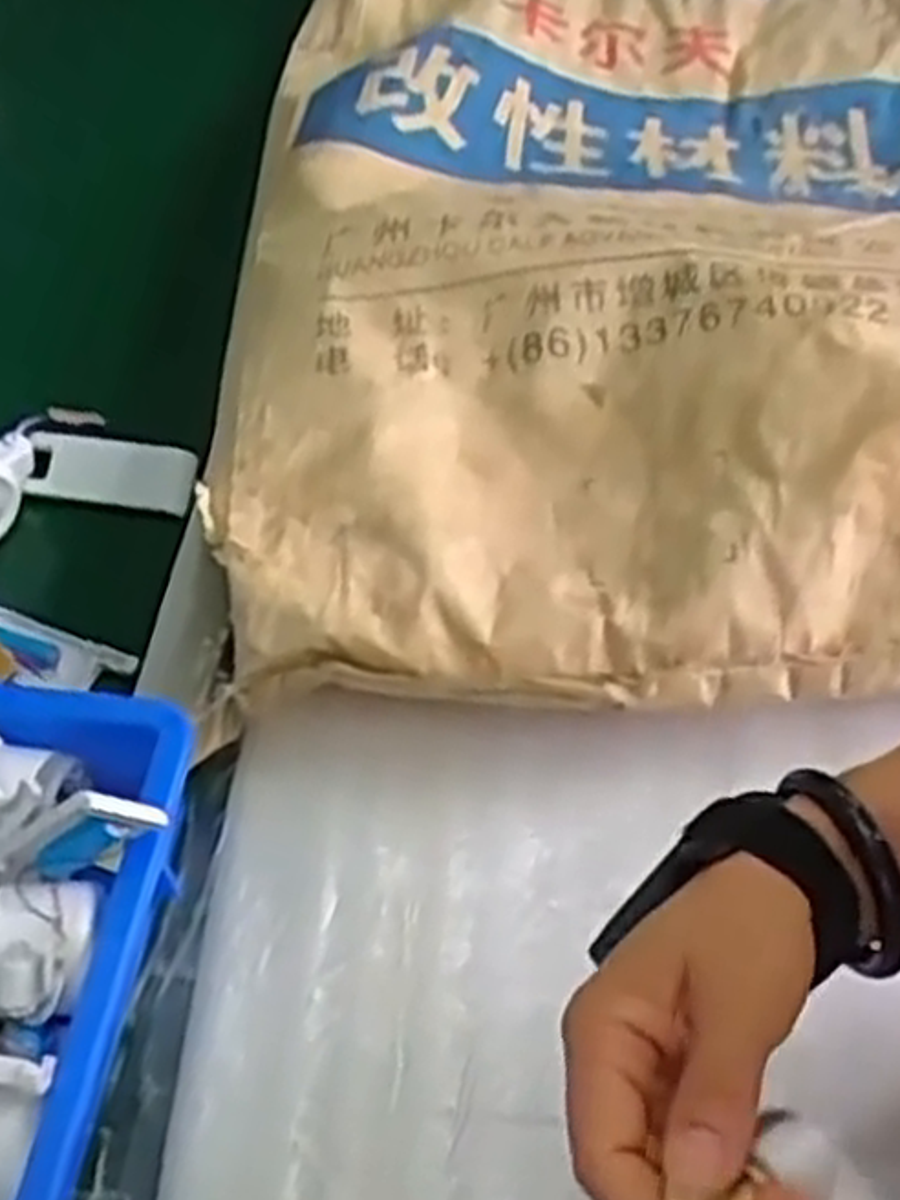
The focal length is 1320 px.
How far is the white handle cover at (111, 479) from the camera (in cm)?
77.2
